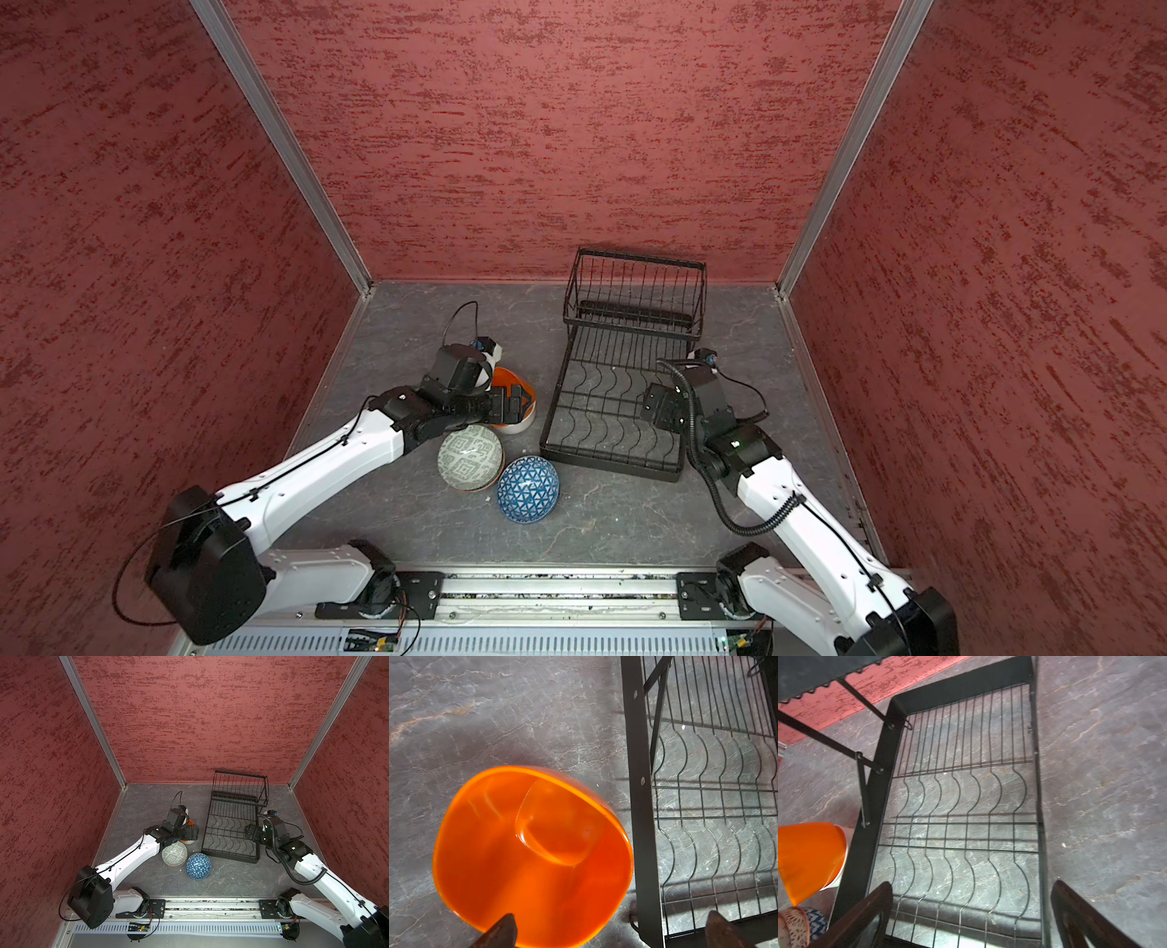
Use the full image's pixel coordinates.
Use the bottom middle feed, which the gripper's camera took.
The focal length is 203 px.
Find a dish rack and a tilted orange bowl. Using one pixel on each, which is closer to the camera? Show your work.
Dish rack: at (639, 816), depth ≈ 21.5 cm
Tilted orange bowl: at (531, 859), depth ≈ 18.6 cm
Compare the depths: 18.6 < 21.5
Closer: tilted orange bowl
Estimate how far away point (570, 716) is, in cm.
26.3
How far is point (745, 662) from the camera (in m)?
0.393
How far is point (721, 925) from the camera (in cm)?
8.3
